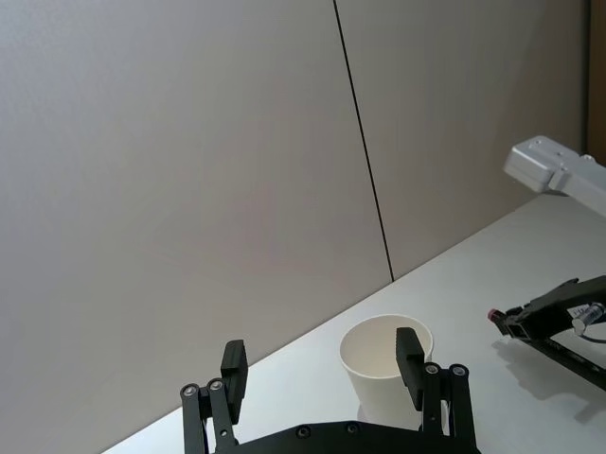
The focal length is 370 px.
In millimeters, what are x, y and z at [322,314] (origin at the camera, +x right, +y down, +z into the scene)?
(28, 146, 583)

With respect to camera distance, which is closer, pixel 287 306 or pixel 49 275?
pixel 49 275

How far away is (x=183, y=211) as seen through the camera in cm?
45.4

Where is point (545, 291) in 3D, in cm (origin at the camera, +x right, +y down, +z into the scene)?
(34.5, 10.1, 52.8)

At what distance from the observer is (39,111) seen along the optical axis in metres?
0.37

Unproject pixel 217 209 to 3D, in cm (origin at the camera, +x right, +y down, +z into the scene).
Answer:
(-11.0, -1.5, 47.3)

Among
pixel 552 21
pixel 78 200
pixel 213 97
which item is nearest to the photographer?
pixel 78 200

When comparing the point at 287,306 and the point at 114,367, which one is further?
the point at 287,306

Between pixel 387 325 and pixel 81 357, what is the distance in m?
0.35

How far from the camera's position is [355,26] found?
0.51 m

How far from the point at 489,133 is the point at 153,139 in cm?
57.0

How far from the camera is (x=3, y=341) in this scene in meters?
0.39

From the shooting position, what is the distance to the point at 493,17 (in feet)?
2.02

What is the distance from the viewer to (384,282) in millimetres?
632

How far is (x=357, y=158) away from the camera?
55.6 centimetres

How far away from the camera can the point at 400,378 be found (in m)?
0.30

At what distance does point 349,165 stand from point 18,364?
472 mm

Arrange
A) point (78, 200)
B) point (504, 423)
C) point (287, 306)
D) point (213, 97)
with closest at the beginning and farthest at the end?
point (504, 423)
point (78, 200)
point (213, 97)
point (287, 306)

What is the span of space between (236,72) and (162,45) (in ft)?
0.28

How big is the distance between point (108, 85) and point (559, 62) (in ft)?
2.56

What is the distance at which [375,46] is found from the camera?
53.0 centimetres

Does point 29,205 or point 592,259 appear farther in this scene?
point 592,259

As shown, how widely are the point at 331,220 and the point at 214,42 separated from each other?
28.3 centimetres
